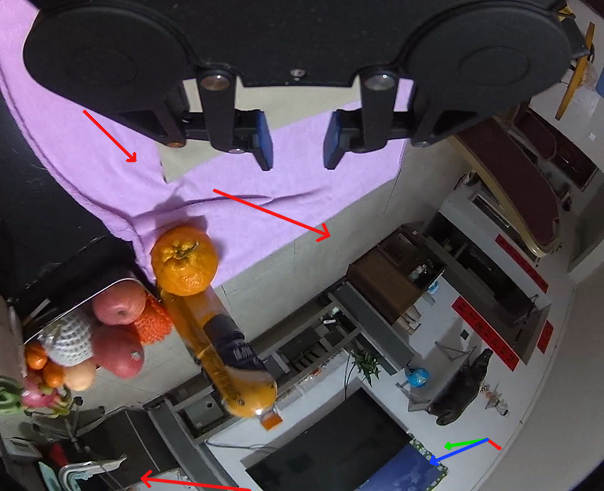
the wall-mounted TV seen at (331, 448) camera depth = 6 ft
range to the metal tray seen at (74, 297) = 1 ft
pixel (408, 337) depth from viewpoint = 8 ft
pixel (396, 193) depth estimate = 7 ft
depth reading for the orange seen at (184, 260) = 1 ft
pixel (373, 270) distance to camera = 8 ft
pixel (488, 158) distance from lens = 2 ft
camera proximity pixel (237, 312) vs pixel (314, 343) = Pixel (237, 312)
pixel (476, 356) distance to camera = 7 ft
